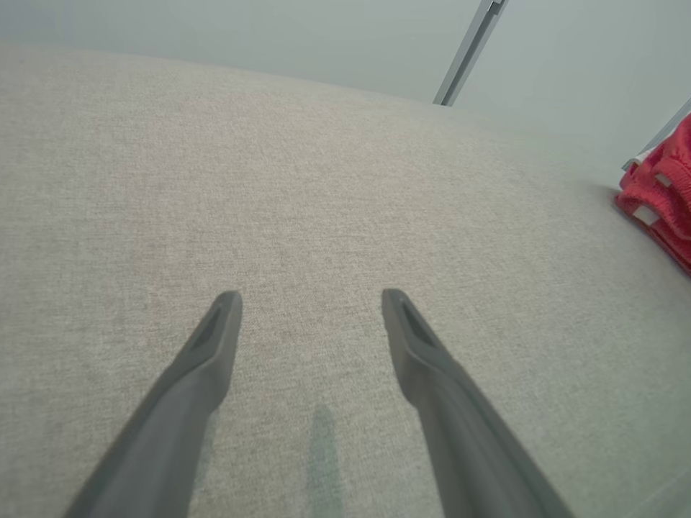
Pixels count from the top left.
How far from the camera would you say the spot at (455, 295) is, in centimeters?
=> Estimated at 20.7 cm.
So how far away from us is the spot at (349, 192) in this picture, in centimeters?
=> About 23.8 cm.
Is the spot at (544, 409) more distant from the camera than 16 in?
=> no
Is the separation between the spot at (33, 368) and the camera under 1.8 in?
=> no
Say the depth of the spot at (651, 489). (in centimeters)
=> The depth is 18.8 cm.
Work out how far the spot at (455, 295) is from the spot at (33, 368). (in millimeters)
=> About 197 mm.
